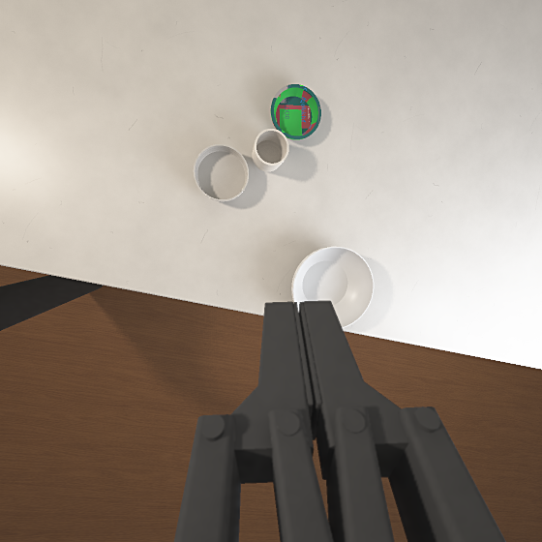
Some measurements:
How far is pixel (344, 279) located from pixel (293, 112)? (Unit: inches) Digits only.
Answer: 10
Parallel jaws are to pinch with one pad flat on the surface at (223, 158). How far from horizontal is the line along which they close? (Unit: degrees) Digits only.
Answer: 90
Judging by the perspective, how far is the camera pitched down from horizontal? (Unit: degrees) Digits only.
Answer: 78
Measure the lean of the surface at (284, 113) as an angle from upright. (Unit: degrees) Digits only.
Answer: 90
